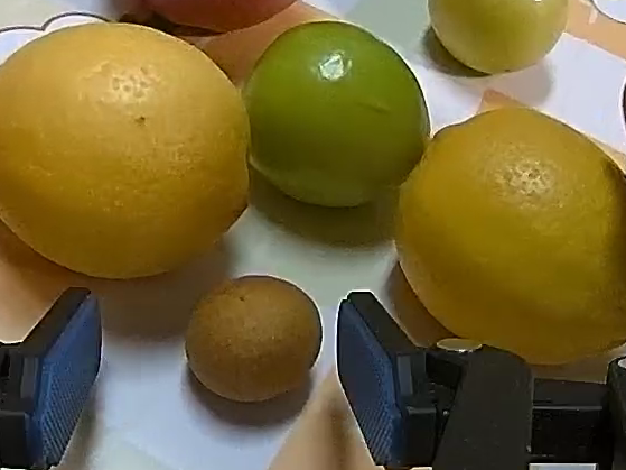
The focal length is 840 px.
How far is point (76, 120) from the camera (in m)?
0.160
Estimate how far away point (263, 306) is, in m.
0.166
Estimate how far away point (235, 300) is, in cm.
16.7
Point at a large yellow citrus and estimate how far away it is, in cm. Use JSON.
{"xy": [109, 139], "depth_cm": 15.9}
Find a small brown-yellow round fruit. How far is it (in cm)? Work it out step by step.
Pixel: (252, 332)
Opposite edges: (190, 318), (315, 359)
Span in the image = sqrt((315 - 190)**2 + (359 - 318)**2) = 132 px
Physical span ~ 2.7 cm
Distance from the camera = focal length * physical span / span in the image = 840 * 2.7 / 132 = 17.2 cm
